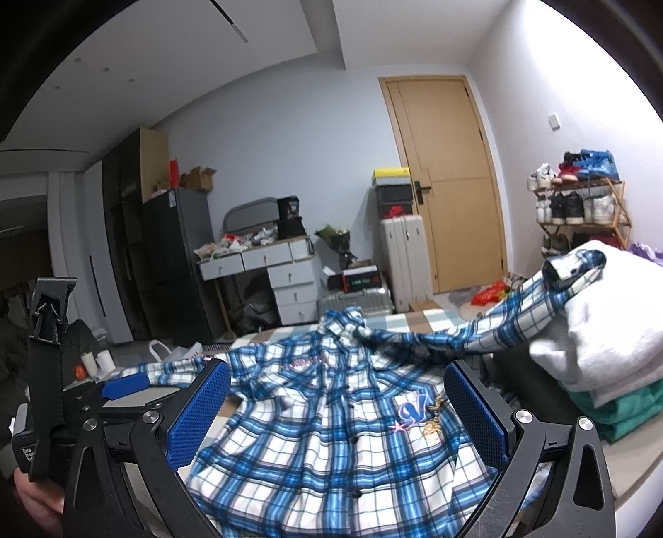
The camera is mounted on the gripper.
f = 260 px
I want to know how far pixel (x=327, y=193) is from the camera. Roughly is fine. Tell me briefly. The distance between the lens and pixel (x=327, y=193) is 2.0 m.
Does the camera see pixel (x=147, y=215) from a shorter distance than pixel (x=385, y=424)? No.
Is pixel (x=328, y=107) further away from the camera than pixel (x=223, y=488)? Yes.
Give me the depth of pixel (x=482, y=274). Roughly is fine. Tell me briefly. Seen from the camera, pixel (x=482, y=274) lies at a depth of 2.0 m.
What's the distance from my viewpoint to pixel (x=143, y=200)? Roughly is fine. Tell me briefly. The z-distance from the camera to pixel (x=143, y=200) is 1.7 m.
